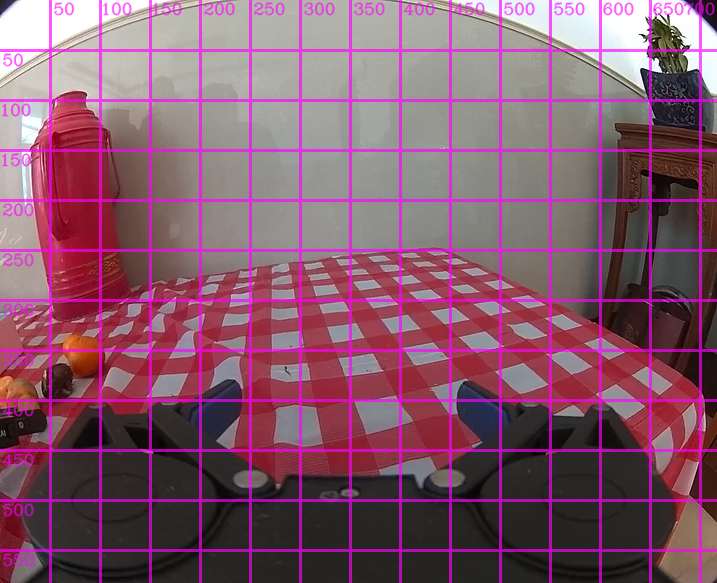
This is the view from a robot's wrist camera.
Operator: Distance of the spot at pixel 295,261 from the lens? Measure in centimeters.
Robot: around 60.2 cm
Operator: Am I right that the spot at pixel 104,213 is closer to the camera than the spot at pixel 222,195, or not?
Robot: yes
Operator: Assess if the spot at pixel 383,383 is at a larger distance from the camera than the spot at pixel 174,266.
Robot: no
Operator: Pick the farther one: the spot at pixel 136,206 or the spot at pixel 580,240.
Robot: the spot at pixel 580,240
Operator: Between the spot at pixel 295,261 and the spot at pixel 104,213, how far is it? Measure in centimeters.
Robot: around 35.2 cm
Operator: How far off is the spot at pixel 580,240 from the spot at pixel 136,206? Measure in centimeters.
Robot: around 105.0 cm
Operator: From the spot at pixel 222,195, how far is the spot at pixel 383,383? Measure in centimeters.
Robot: around 45.7 cm
